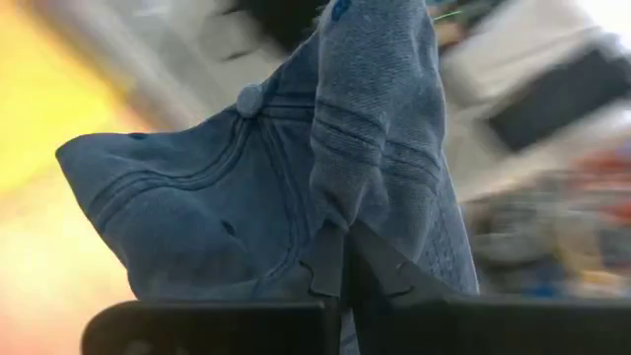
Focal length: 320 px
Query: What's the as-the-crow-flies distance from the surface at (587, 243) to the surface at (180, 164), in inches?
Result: Roughly 111.3 inches
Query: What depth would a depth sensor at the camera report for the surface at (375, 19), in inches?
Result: Roughly 4.3 inches
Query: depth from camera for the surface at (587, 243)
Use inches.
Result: Roughly 84.9 inches
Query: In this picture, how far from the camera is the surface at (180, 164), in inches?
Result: Roughly 5.2 inches
